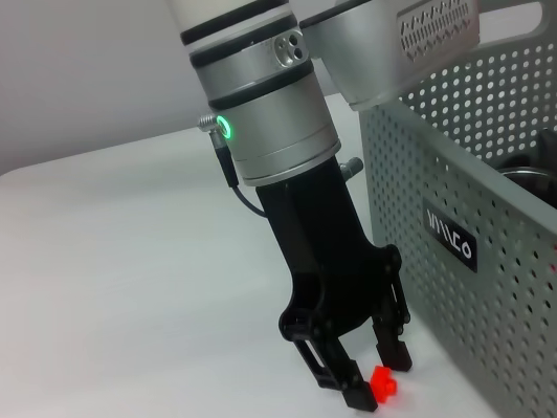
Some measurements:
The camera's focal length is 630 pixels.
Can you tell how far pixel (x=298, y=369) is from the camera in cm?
41 centimetres.
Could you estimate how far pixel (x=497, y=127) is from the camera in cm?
54 centimetres.
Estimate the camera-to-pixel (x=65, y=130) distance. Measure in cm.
77 centimetres.
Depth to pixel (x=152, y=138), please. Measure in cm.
76 centimetres.
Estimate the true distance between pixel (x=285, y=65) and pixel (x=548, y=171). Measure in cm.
30 centimetres.
